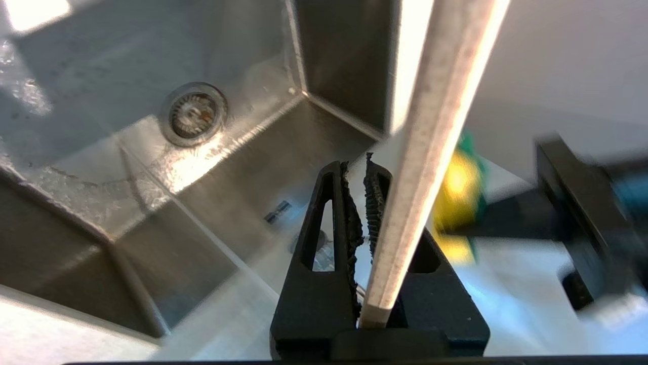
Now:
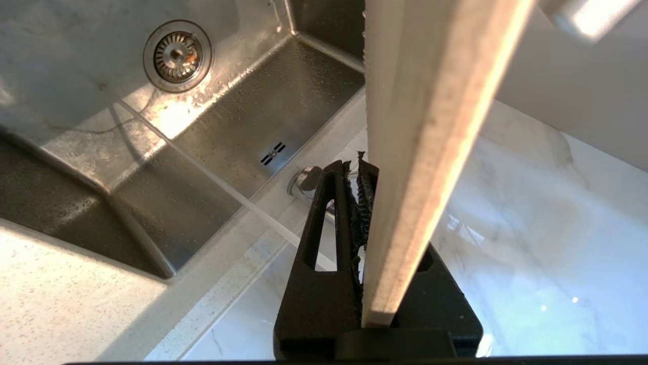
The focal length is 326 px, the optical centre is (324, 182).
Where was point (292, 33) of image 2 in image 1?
[304, 94]
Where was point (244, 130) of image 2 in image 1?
[250, 186]
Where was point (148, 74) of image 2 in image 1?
[162, 130]
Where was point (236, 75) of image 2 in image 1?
[247, 131]
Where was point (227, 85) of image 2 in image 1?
[237, 140]
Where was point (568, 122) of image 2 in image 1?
hidden
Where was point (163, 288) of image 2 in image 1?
[154, 349]
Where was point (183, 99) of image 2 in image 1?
[194, 153]
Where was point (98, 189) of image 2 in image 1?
[102, 239]
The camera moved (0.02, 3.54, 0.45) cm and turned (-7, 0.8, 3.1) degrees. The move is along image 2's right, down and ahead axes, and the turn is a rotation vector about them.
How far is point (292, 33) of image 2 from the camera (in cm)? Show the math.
Match in image 1: (304, 94)
Lens distortion: small
Without the rotation = (304, 94) rotated by (7, -0.8, -3.1) degrees = (292, 51)
Parallax in y = 51 − 33 = 18 px
Pixels from centre = 51 − 182 = -131 px
Depth = (focal length × move down − pixels from centre × move ahead) ÷ parallax = (326 × 3.54 − (-131) × 0.45) ÷ 18 = (1154.04 − (-58.95)) ÷ 18 = 1212.99 ÷ 18 = 67.4 cm
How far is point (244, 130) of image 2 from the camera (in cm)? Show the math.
Match in image 1: (250, 186)
Lens distortion: small
Without the rotation = (250, 186) rotated by (7, -0.8, -3.1) degrees = (244, 150)
Parallax in y = 150 − 130 = 20 px
Pixels from centre = 150 − 182 = -32 px
Depth = (focal length × move down − pixels from centre × move ahead) ÷ parallax = (326 × 3.54 − (-32) × 0.45) ÷ 20 = (1154.04 − (-14.4)) ÷ 20 = 1168.44 ÷ 20 = 58.4 cm
